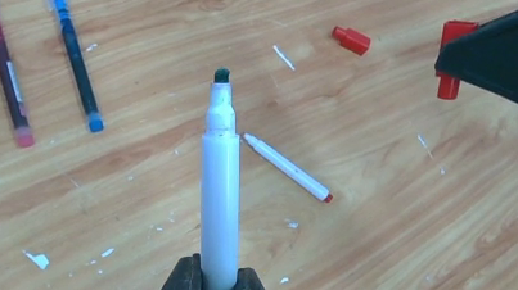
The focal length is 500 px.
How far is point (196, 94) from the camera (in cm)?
37.9
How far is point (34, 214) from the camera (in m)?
0.32
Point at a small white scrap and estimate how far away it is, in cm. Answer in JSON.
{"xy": [39, 259], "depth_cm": 30.8}
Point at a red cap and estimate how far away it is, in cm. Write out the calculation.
Position in the image: (350, 40)
Edges: (333, 32), (368, 47)
Apparent span = sqrt((368 - 333)**2 + (47 - 32)**2) = 38 px
Actual span ~ 3.2 cm
Depth = focal length * actual span / apparent span = 500 * 3.2 / 38 = 42.1 cm
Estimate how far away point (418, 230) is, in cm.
41.2
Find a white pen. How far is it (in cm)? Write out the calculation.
Position in the image: (307, 181)
Edges: (243, 133), (330, 199)
Apparent span = sqrt((330 - 243)**2 + (199 - 133)**2) = 109 px
Actual span ~ 8.3 cm
Depth = focal length * actual span / apparent span = 500 * 8.3 / 109 = 38.1 cm
